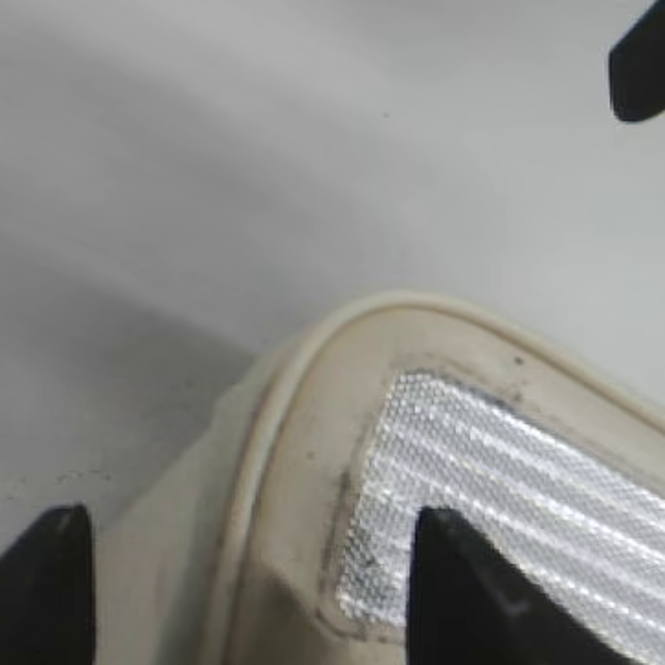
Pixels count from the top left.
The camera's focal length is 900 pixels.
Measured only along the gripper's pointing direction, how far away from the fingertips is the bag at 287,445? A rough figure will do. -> ~30 mm
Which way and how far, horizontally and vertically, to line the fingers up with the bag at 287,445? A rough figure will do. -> right 6 mm; up 5 mm
